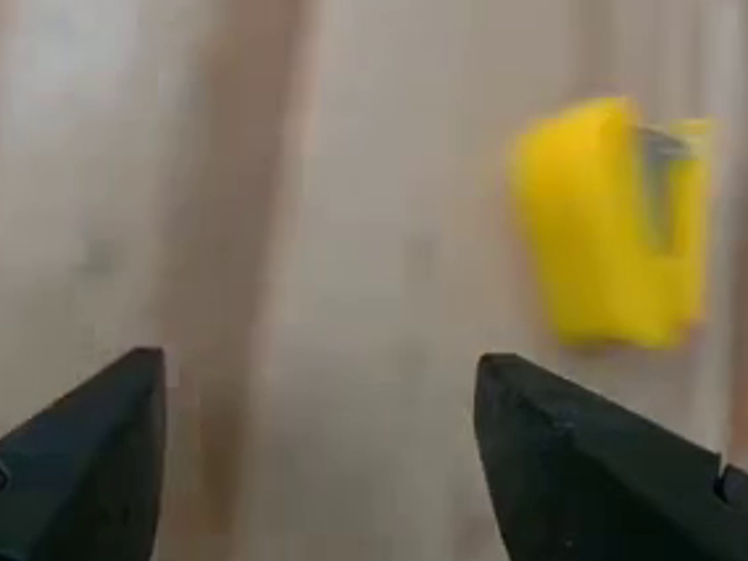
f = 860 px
Query: Width of the small yellow stapler please. Reply in plain English.
Result: It's about 30 millimetres across.
Query: camera to the small yellow stapler distance pls
Reply in plain English.
Result: 134 millimetres.
